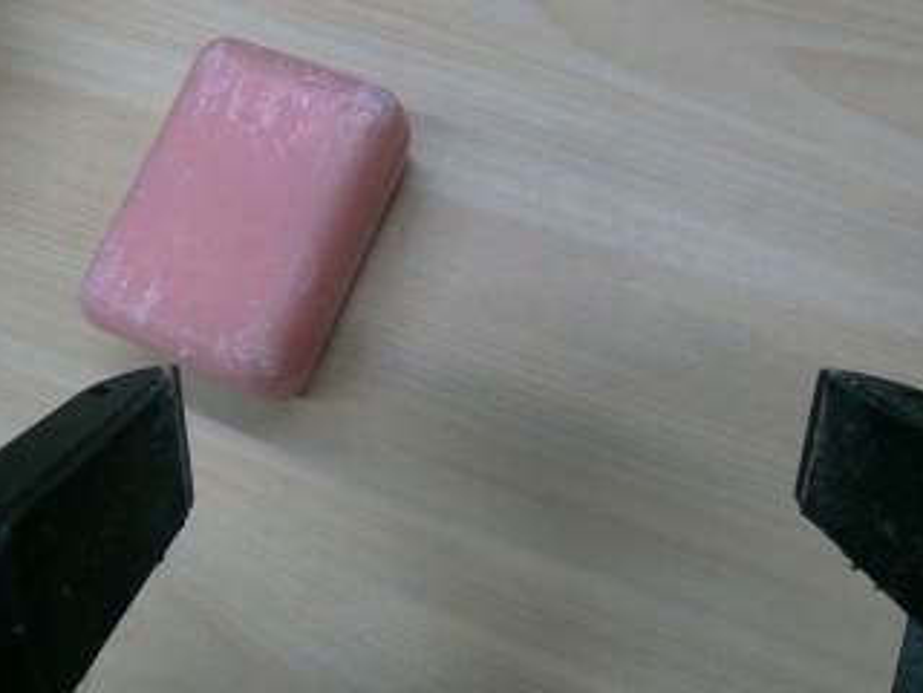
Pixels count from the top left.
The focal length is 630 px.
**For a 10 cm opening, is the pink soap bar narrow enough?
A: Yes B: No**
A

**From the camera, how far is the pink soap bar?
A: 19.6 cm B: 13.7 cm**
B

